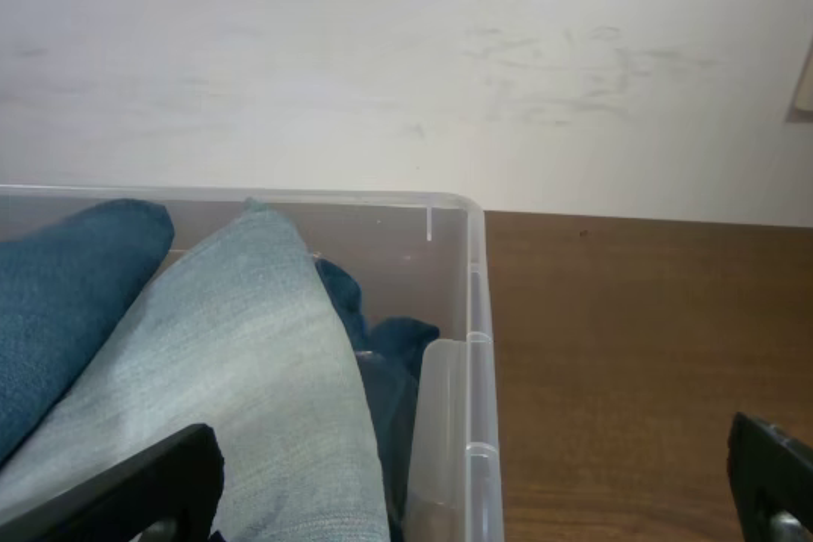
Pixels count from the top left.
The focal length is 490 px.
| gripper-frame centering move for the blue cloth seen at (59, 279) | left: 183 mm, then down: 26 mm |
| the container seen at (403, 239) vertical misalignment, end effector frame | down: 43 mm |
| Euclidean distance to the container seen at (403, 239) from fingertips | 233 mm |
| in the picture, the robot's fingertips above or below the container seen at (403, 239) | below |
